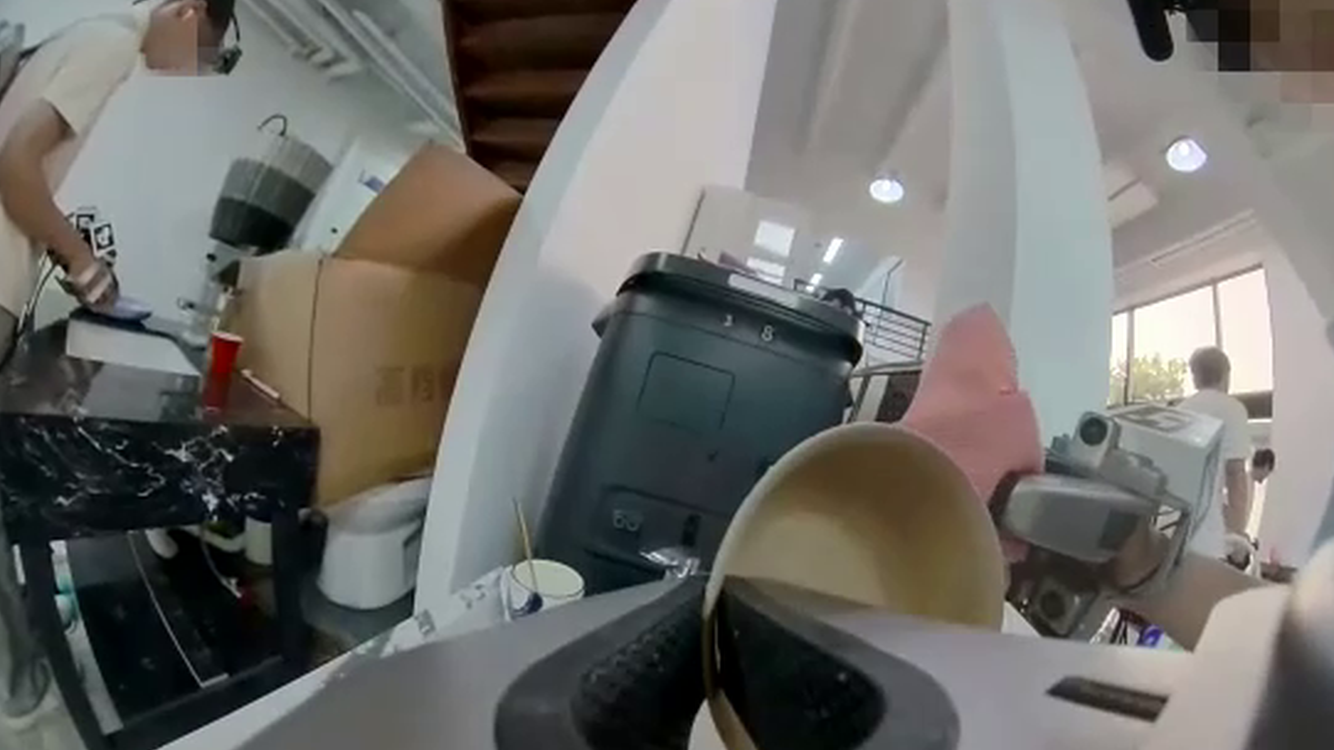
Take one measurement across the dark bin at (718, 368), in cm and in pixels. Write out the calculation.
Actual size ≈ 50.1 cm
Edges: (671, 546), (745, 274)
Size in pixels = √((745 - 671)² + (546 - 274)²) = 282 px
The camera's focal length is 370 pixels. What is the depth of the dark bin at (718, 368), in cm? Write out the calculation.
Distance = focal length · actual size / size in pixels = 370 · 50.1 / 282 = 65.7 cm
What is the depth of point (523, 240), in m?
0.682
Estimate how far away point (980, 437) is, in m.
0.133
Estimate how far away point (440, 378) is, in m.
0.744
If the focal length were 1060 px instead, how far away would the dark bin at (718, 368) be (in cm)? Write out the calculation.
Distance = focal length · actual size / size in pixels = 1060 · 50.1 / 282 = 188.3 cm
